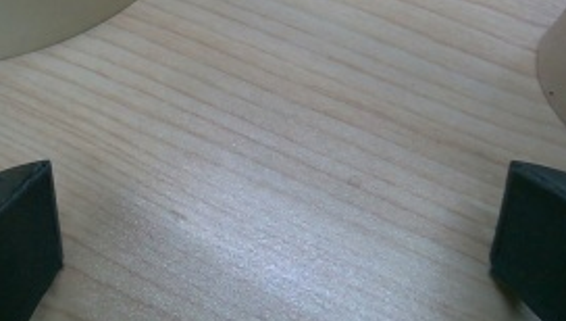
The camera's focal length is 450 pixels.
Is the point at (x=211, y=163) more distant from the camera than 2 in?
yep

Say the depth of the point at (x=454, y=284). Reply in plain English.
I'd estimate 4.0 in.

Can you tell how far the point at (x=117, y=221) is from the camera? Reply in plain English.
The point at (x=117, y=221) sits about 3.9 in away.

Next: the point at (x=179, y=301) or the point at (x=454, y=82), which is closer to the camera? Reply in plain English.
The point at (x=179, y=301) is nearer the lens.

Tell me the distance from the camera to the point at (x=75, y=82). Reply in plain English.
4.5 in or so.

